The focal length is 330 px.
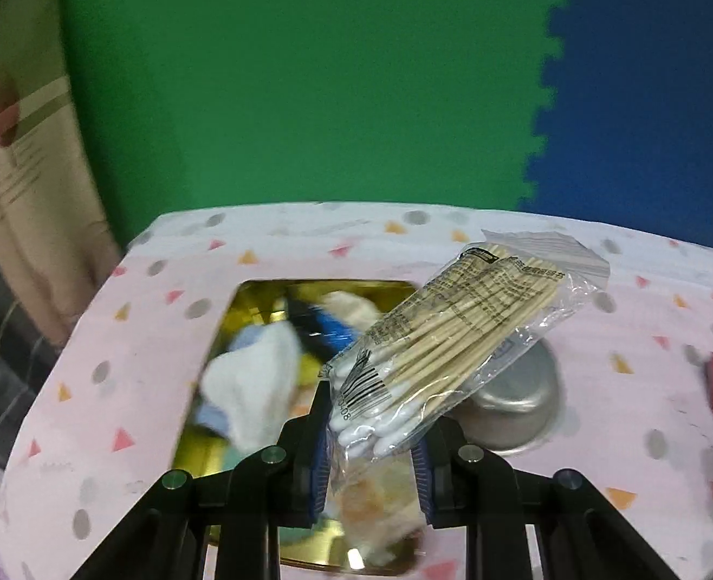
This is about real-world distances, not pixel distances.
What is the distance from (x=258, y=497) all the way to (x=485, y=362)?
0.075 meters

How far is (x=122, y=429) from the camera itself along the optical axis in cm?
25.0

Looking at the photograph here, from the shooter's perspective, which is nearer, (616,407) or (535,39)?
(616,407)

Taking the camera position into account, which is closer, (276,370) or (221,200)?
(276,370)

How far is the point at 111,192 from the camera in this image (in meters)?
0.538

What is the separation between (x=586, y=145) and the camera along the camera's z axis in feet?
1.165

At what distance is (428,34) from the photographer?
31.0cm

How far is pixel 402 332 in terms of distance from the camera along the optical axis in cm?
10.9

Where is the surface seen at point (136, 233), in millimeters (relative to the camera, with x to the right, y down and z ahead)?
(-476, -126, 601)

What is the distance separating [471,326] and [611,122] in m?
0.450

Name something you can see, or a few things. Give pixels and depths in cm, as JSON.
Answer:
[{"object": "gold tin box", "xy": [234, 317], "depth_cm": 29.6}, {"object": "steel bowl", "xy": [516, 398], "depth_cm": 21.4}]

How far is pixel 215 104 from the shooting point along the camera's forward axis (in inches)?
16.18

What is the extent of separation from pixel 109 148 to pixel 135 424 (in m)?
0.526

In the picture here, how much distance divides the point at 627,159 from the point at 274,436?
55.5 centimetres

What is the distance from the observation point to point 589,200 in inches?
16.08

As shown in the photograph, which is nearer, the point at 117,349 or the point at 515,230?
the point at 117,349

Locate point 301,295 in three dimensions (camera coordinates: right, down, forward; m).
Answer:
(-0.051, 0.005, 0.309)

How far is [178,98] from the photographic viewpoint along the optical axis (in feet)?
1.330
